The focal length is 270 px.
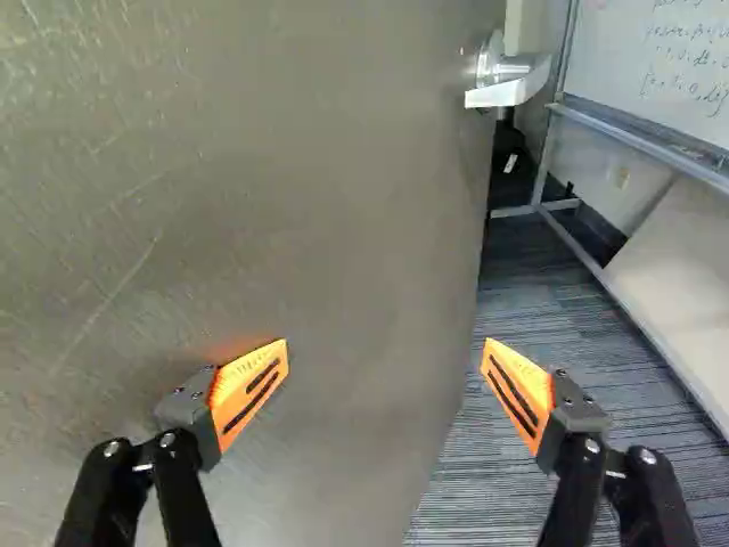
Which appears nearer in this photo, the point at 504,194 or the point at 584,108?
the point at 584,108

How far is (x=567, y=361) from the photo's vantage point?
106.0 cm

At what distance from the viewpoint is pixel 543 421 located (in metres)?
0.117

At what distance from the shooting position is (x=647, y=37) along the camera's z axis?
31.90 inches

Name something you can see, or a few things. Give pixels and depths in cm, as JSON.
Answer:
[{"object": "whiteboard", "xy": [654, 70], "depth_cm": 81.0}]

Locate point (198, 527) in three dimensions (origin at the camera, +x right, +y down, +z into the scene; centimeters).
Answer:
(-5.2, 7.1, 7.7)

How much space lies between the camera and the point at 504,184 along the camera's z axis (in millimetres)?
2205

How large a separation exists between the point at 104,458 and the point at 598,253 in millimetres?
1866

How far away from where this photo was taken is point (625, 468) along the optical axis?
9.9cm

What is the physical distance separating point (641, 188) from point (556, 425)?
5.577 feet

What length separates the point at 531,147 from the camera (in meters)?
2.241

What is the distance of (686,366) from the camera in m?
0.914

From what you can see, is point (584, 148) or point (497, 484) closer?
point (497, 484)

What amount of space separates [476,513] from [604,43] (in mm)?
1708

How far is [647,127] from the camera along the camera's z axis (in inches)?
34.48

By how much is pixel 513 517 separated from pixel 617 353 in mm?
741

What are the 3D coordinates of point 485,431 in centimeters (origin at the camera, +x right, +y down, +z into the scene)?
(38.1, 50.3, 93.1)

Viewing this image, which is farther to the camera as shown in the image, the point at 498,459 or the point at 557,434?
the point at 498,459
